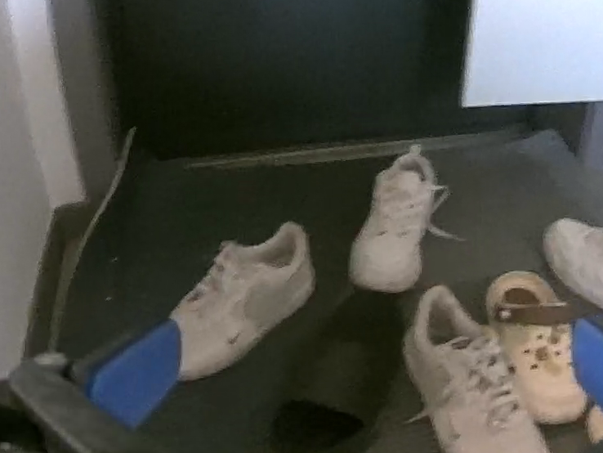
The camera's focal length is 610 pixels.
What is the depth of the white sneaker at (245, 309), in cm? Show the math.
Physical size ≈ 11.2 cm
Edge pixels: (211, 269), (265, 332)
Size in the image = √((265 - 211)² + (332 - 269)²) = 83 px
Distance from the camera = focal length × physical size / size in the image = 610 × 11.2 / 83 = 82.3 cm
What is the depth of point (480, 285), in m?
0.933
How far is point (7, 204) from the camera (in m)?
0.711
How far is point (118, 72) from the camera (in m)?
1.027
